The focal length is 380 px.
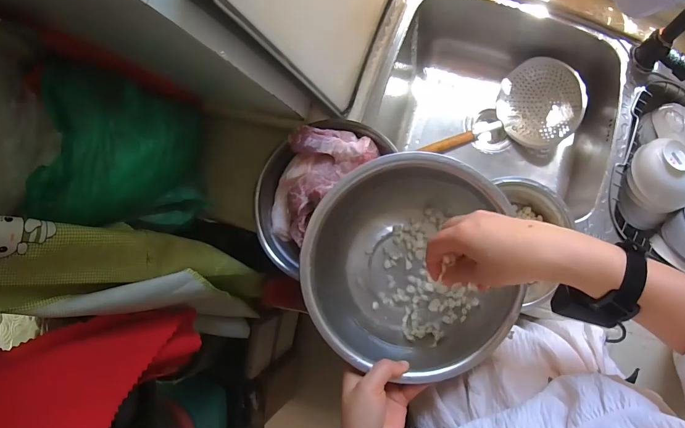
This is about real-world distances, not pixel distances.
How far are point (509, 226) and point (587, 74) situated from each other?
0.48 metres

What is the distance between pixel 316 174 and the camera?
0.52 m

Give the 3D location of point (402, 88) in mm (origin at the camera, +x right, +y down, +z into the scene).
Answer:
(107, -245, 701)

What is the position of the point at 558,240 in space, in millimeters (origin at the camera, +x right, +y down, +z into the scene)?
(168, 19, 262)

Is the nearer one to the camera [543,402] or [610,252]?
[610,252]

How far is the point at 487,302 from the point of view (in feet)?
1.29

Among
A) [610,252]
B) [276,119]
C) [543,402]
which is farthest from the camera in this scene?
[276,119]

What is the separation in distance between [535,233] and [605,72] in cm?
45.9

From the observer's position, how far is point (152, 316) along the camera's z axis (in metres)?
0.44

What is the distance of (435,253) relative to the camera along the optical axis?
1.126ft

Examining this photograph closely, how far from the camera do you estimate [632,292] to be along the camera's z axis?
227 millimetres

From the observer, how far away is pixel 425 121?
73.5cm

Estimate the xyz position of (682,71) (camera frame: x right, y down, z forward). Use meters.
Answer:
(0.512, -0.255, 0.386)

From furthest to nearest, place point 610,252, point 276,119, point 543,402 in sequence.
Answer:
point 276,119
point 543,402
point 610,252

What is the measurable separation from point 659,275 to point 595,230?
11.70 inches

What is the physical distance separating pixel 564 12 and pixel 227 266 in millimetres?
679

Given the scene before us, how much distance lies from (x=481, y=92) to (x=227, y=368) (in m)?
0.89

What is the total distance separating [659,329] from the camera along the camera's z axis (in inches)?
8.75

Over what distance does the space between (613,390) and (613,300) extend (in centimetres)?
8.9

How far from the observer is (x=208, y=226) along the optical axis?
26.85 inches

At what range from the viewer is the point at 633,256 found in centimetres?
23.4
